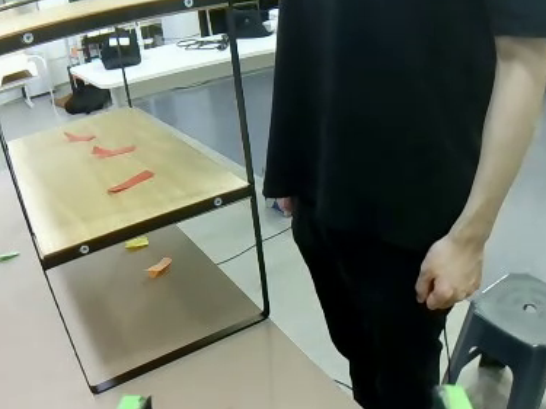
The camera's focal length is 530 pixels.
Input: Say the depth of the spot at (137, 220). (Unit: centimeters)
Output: The camera is 45.0 cm from the spot at (137, 220).
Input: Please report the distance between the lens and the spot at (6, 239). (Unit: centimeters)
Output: Close to 79.6 cm.
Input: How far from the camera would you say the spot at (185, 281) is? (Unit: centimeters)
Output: The depth is 64.7 cm.
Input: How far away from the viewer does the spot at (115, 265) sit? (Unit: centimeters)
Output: The spot at (115, 265) sits about 69.4 cm away.
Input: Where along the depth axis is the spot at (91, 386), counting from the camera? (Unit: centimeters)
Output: Roughly 48.3 cm.
